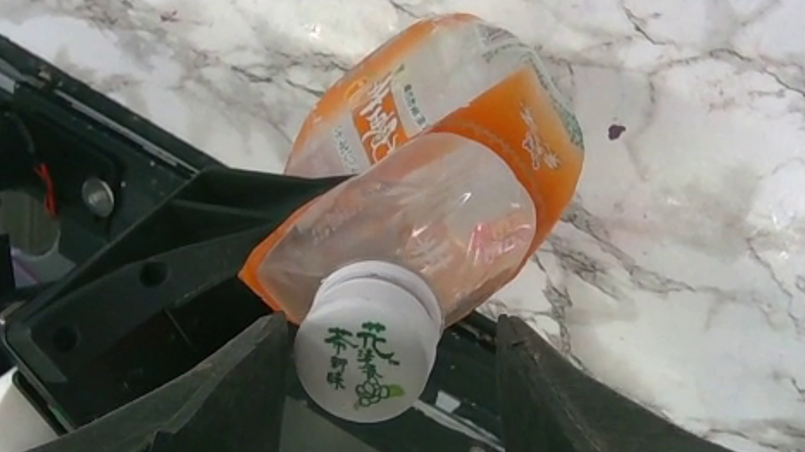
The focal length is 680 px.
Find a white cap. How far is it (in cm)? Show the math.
Location: (369, 332)
Opposite edges: (343, 416), (393, 264)
Span in pixels = √((393 − 343)² + (416 − 264)²) = 160 px
True span ≈ 3.5 cm
Distance from the camera = focal length × true span ÷ span in pixels = 680 × 3.5 ÷ 160 = 14.9 cm
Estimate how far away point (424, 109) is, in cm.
23.5
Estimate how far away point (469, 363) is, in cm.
44.7
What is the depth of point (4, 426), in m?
0.21
